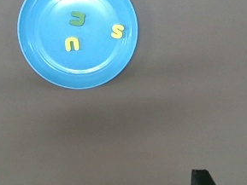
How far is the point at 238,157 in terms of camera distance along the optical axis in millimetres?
640

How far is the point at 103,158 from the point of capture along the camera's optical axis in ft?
2.05

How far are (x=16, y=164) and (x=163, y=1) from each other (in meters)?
0.39

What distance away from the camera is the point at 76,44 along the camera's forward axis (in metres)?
0.56

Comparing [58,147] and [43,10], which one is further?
[58,147]

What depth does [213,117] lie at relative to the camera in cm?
61.6

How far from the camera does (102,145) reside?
2.024ft

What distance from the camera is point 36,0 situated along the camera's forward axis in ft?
1.74

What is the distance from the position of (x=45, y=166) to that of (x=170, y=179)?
23.4cm

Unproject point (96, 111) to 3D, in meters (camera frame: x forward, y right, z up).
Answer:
(0.599, -0.048, -0.032)

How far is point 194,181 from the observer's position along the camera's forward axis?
153 millimetres

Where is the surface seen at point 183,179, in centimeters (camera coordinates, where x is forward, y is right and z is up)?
(64.5, 11.1, -16.1)

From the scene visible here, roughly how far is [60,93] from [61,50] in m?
0.08

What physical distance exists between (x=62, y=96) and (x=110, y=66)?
10.1 centimetres

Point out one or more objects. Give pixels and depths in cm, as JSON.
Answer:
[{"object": "blue plate", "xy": [44, 39], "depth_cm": 55.2}]

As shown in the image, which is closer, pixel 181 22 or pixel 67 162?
pixel 181 22

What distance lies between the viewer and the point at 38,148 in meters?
0.61

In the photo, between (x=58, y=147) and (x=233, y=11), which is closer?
(x=233, y=11)
